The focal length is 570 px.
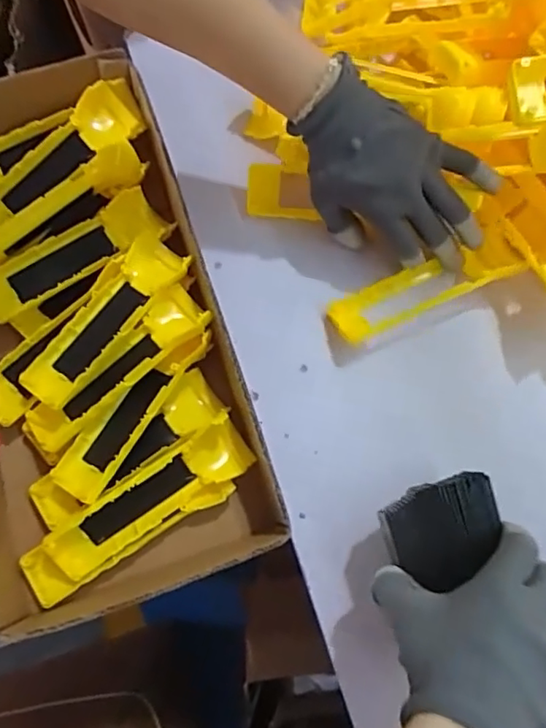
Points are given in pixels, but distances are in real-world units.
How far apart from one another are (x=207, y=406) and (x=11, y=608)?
20.9 centimetres

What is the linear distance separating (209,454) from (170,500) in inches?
1.83

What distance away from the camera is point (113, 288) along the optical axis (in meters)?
0.465

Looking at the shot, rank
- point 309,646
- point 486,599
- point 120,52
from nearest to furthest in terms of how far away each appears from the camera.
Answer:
point 486,599 < point 120,52 < point 309,646

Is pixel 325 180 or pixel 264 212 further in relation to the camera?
pixel 264 212

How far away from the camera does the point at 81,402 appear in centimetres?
46.1

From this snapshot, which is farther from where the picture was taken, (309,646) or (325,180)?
(309,646)

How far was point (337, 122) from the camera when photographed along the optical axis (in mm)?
384

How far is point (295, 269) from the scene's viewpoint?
0.481 meters

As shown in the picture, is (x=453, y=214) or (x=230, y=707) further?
(x=230, y=707)

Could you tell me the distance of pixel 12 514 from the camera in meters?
0.448

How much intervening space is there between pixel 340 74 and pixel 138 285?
22.7 cm

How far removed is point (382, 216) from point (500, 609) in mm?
268

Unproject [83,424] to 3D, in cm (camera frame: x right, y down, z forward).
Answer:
(-14.7, 4.7, 43.6)

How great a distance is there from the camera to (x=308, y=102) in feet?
1.248

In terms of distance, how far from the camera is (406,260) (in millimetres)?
451

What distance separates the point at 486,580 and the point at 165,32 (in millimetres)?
394

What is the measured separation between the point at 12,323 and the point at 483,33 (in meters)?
0.452

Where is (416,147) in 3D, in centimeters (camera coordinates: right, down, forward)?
(10.1, -15.3, 39.8)

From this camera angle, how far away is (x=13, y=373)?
451 mm

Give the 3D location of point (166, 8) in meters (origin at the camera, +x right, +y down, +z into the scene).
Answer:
(-0.067, -0.224, 0.350)

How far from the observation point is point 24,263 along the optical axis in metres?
0.474

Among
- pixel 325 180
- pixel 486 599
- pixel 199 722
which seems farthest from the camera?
pixel 199 722
